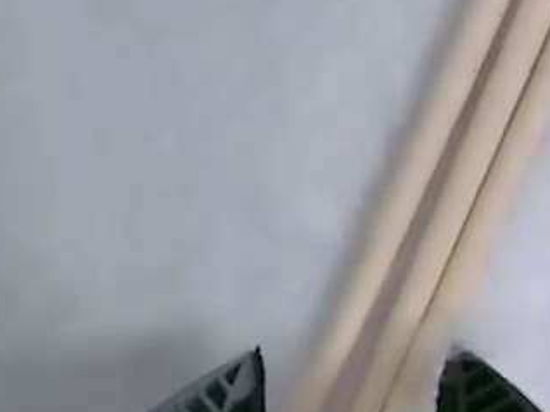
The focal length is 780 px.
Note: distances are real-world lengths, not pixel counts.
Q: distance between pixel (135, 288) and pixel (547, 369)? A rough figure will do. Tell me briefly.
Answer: Around 3 in.
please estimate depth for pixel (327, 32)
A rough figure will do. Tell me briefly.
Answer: I'd say 5 in.
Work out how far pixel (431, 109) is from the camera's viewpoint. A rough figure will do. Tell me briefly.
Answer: Approximately 5 in.
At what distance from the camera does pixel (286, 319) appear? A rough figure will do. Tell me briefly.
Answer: It's about 5 in away.
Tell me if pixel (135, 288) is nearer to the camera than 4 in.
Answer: no
